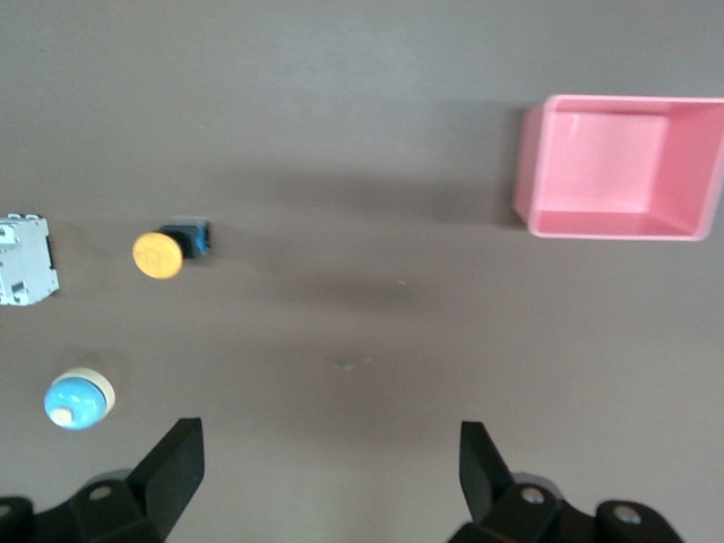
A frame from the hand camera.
The yellow button @ column 156, row 251: how wide, in centimeters? Digits only.
3.9

